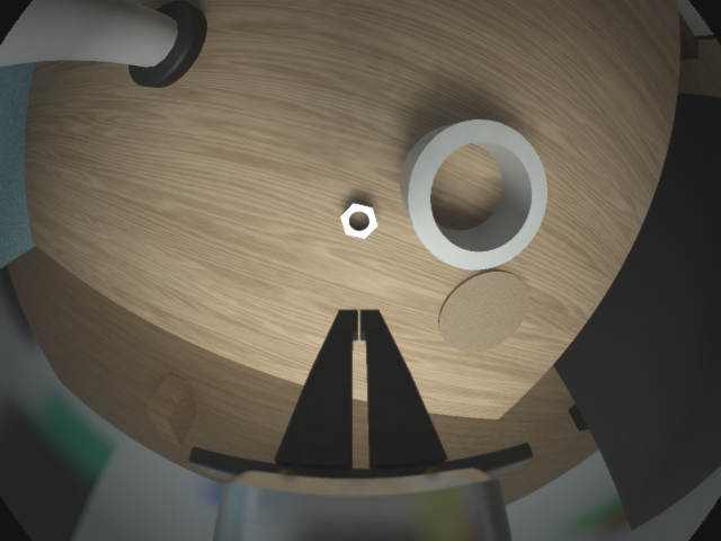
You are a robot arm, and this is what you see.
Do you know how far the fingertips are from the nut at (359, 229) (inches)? 4 in.
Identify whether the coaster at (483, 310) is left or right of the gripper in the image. Right.
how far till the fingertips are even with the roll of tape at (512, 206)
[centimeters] 8 cm.
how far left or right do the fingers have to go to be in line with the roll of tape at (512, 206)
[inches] Right 5 in.
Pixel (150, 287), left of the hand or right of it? Left.
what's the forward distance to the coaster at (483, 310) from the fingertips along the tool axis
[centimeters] 9 cm.
